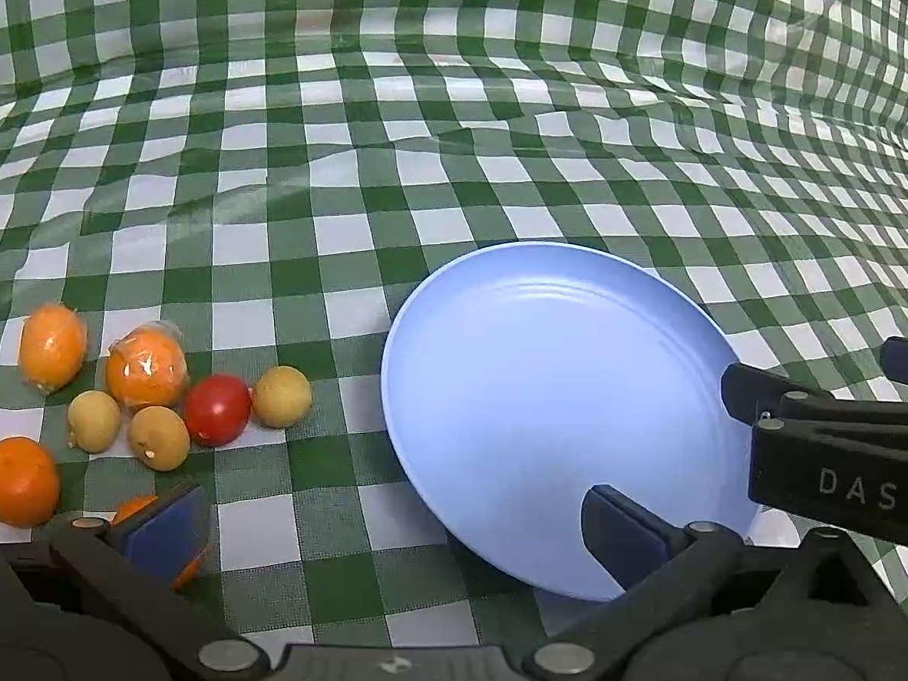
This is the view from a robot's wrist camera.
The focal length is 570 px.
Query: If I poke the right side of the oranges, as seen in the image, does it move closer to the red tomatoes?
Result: no
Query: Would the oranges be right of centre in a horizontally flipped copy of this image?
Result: yes
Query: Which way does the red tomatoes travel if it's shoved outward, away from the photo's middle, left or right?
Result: left
